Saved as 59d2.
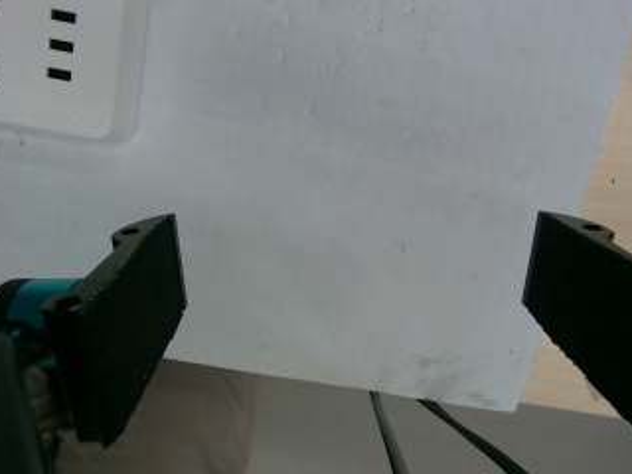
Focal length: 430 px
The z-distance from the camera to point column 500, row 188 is 26.0 cm.
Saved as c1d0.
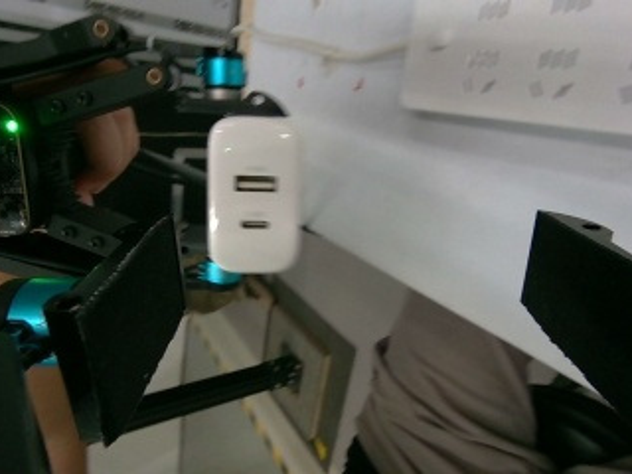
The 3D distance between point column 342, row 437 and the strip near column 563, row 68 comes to 152.8 cm.
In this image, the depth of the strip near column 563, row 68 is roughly 20.3 cm.
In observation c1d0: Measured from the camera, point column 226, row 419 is 241.1 cm away.
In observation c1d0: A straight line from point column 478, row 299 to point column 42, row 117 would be 26.0 cm long.
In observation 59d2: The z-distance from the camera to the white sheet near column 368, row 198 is 25.9 cm.
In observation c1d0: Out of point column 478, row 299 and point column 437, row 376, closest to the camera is point column 478, row 299.
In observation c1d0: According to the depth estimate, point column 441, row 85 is 26.3 cm from the camera.
